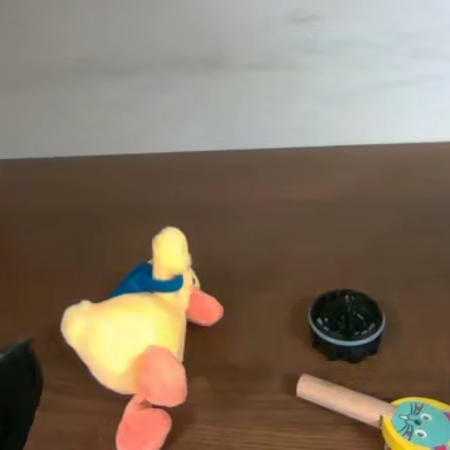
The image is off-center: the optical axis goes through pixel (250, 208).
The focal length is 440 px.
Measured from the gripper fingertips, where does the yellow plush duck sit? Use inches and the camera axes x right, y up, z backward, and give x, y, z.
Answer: [-3.0, -1.6, -6.8]
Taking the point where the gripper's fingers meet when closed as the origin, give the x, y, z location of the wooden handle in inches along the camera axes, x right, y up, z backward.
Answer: [2.4, -3.2, -6.4]
